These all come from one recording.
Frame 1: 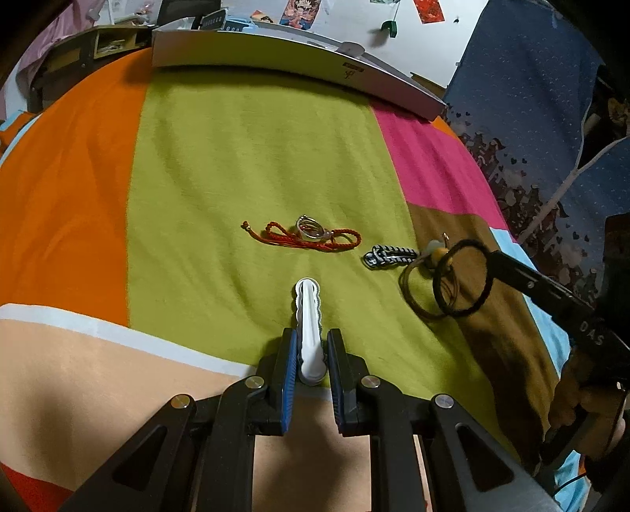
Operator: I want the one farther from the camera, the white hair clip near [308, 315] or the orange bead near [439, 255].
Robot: the orange bead
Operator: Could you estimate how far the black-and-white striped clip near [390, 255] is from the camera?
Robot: 17.6 centimeters
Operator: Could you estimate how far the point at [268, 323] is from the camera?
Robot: 12.2 centimeters
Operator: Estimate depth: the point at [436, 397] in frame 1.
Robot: 6.5 centimeters
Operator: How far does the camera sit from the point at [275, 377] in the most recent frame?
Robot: 8.2 centimeters
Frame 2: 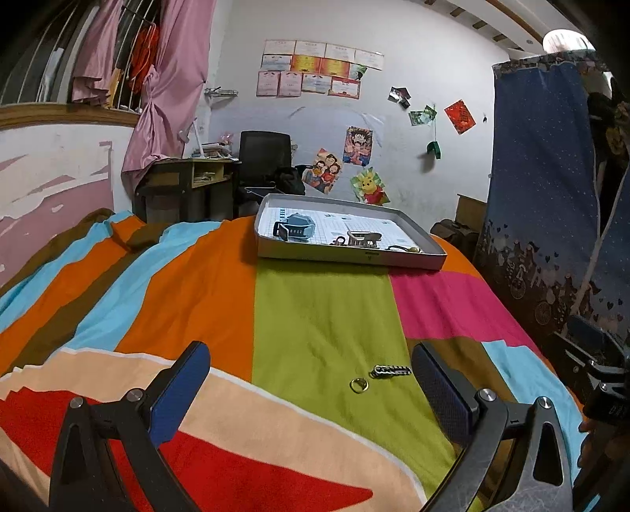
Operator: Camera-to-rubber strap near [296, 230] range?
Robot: 39.2 centimeters
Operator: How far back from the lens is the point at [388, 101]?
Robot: 180.5 centimeters
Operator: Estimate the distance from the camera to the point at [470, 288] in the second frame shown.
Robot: 41.1 centimeters
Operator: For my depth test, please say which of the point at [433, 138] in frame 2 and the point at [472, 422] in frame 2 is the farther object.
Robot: the point at [433, 138] in frame 2
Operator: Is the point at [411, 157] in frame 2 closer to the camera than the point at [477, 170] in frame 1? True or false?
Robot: false
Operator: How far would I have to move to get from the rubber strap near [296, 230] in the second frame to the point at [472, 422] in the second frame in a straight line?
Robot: 36.6 centimeters
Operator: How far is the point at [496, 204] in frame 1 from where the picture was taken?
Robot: 32.6 centimeters
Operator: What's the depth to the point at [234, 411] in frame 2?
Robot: 20.3 centimeters
